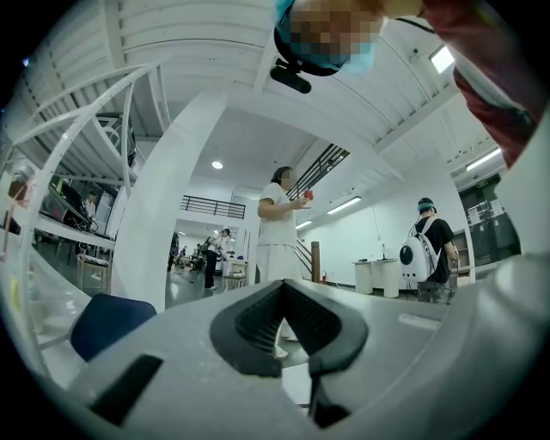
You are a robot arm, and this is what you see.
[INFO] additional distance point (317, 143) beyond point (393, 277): 305cm
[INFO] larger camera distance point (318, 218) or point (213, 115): Point (318, 218)
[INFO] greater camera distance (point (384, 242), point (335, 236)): Point (335, 236)
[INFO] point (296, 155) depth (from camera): 576cm
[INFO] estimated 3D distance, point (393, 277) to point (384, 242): 88cm
